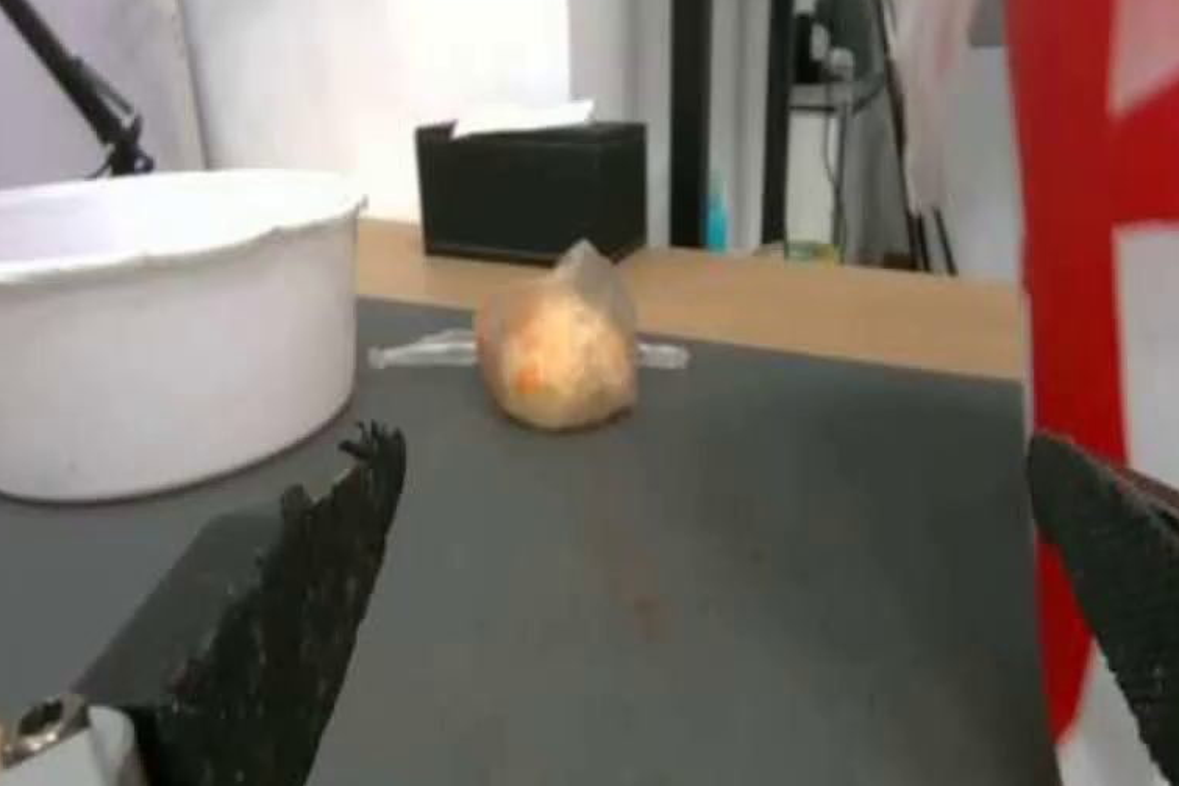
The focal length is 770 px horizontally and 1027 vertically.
Q: which one is more distant the white round bowl or the black tissue box
A: The black tissue box is further away.
Q: Estimate the actual length of the black tissue box. No need to be exact.
A: My estimate is 9 in.
Q: distance between the black tissue box at pixel (505,196) and the white round bowl at pixel (125,336)? No need to be exact.
A: roughly 17 in
